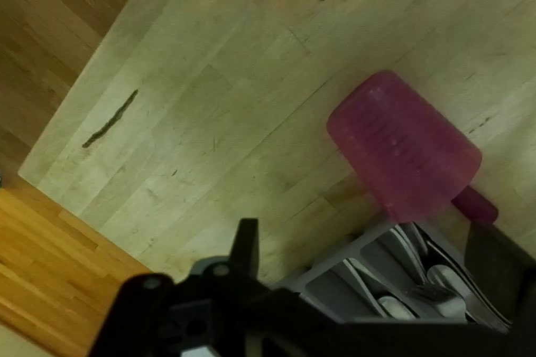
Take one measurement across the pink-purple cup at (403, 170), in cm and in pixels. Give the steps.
True span ≈ 6.8 cm
Edge pixels: (372, 195), (457, 129)
Span in pixels = √((457 − 372)² + (195 − 129)²) = 108 px
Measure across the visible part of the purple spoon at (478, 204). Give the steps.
True span ≈ 2.2 cm
Edge pixels: (467, 218), (485, 197)
Span in pixels = √((485 − 467)² + (218 − 197)²) = 28 px
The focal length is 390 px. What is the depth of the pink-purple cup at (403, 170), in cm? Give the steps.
Distance = focal length × true span / span in pixels = 390 × 6.8 / 108 = 24.6 cm
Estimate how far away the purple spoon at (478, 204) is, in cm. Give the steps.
Distance = focal length × true span / span in pixels = 390 × 2.2 / 28 = 30.6 cm
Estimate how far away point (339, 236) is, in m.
0.358
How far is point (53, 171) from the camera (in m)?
0.365
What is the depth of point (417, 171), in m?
0.234
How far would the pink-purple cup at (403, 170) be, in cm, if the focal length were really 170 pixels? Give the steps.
Distance = focal length × true span / span in pixels = 170 × 6.8 / 108 = 10.7 cm
